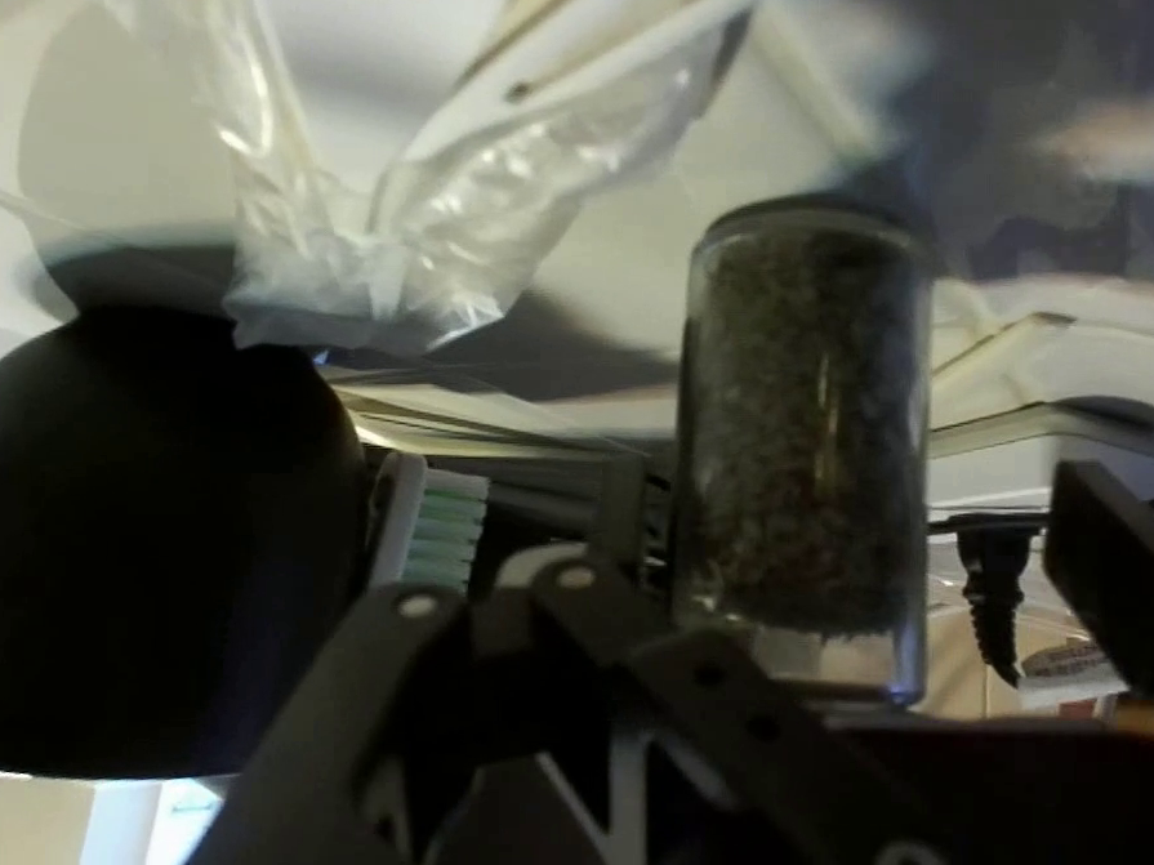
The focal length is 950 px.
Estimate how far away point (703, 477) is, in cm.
14.9
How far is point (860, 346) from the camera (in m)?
0.146
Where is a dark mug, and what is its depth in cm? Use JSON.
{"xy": [137, 543], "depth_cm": 20.1}
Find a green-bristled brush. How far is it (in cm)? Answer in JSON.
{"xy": [439, 522], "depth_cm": 28.5}
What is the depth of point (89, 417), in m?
0.203
